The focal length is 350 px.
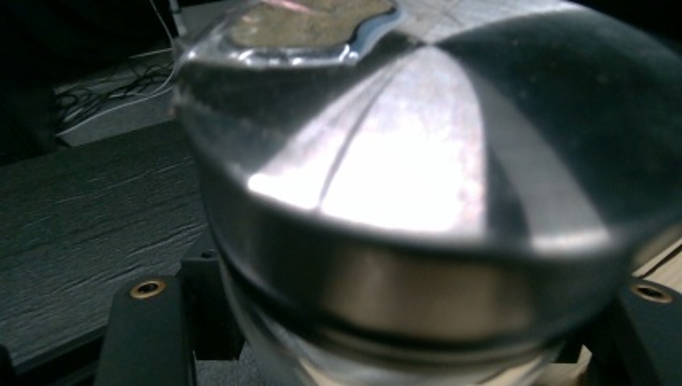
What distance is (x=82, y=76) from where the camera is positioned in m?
2.008

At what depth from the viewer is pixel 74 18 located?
1.822 m

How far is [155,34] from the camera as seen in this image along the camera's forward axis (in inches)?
82.49

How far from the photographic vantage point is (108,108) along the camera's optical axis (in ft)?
6.152

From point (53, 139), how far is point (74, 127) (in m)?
0.112

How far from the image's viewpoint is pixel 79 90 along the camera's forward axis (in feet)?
6.539

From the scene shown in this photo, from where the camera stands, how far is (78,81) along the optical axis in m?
2.034

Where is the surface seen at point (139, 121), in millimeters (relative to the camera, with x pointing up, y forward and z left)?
(374, 1802, 1049)

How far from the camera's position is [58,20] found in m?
1.788

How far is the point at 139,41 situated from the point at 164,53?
0.511 feet

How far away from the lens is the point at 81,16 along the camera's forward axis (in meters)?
1.834

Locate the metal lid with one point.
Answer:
(435, 161)

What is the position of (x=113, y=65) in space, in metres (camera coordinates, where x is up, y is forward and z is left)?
(0.769, 2.073, 1.364)
